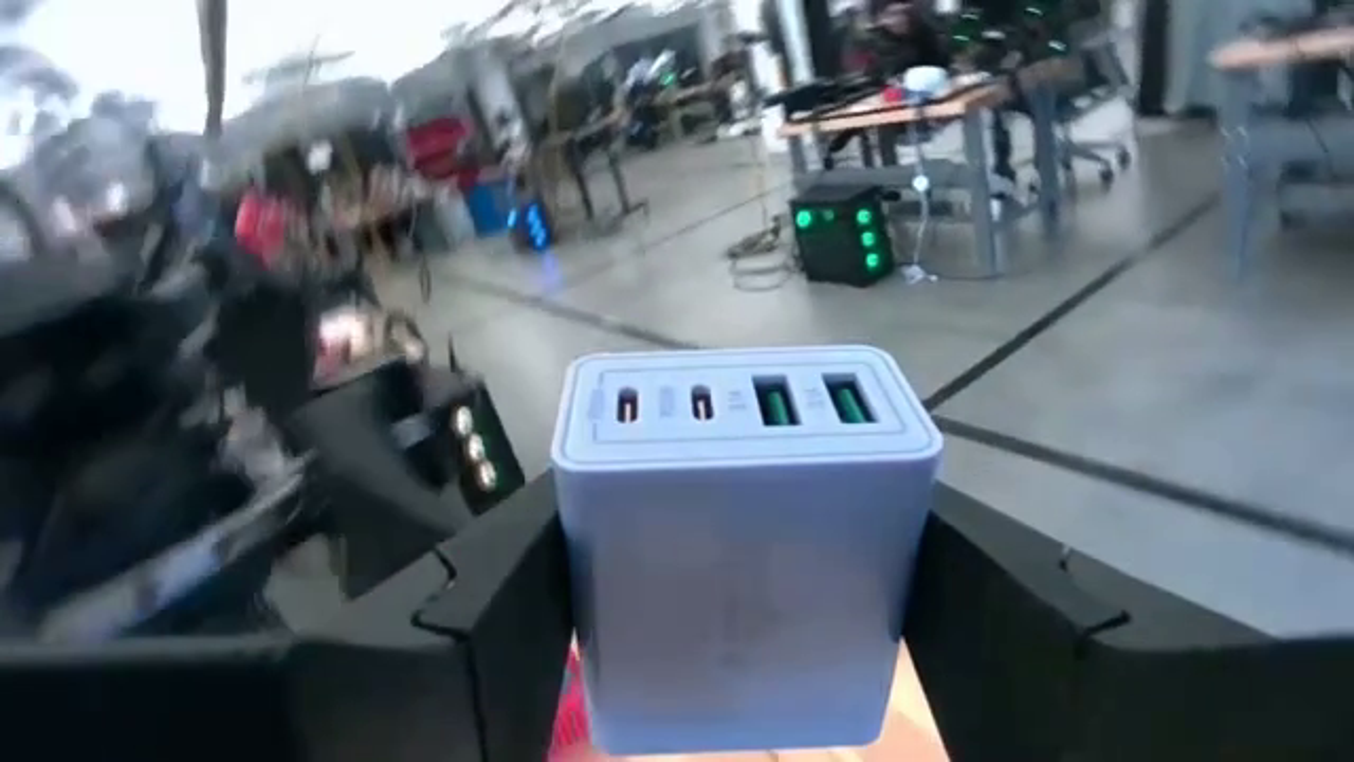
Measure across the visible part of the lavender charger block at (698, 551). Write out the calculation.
Real size ≈ 4.2 cm
Opposite edges: (568, 556), (917, 545)
Size in the image = √((917 - 568)² + (556 - 545)²) = 349 px
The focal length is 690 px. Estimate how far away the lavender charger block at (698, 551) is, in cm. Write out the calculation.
Depth = focal length · real size / size in the image = 690 · 4.2 / 349 = 8.3 cm
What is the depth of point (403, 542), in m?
0.20
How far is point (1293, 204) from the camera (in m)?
2.58
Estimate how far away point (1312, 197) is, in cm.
252.5
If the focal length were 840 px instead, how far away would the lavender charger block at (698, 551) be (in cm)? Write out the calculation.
Depth = focal length · real size / size in the image = 840 · 4.2 / 349 = 10.1 cm
